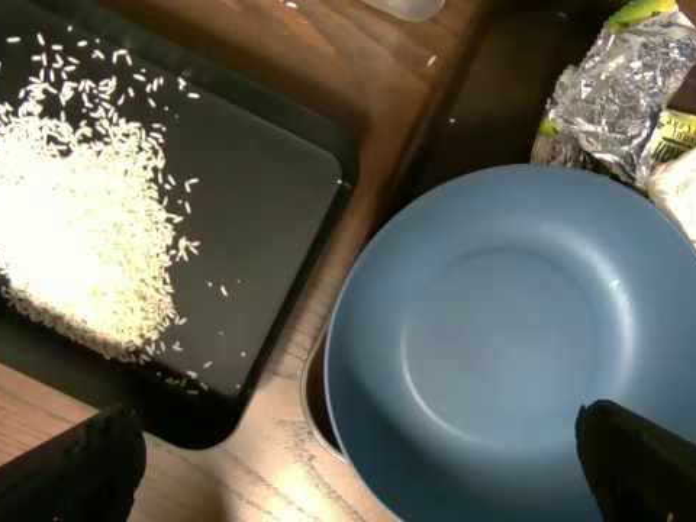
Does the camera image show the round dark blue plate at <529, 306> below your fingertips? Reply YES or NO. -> NO
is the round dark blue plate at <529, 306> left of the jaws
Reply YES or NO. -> NO
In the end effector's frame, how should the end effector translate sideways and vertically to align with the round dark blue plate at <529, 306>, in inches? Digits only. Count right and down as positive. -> 4.0, 2.9
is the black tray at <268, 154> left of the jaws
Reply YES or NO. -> YES
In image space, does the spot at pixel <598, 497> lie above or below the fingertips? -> below
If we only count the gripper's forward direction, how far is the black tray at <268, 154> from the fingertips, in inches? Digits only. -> 7.9
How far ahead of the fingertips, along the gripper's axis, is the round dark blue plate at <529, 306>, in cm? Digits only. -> 16.7
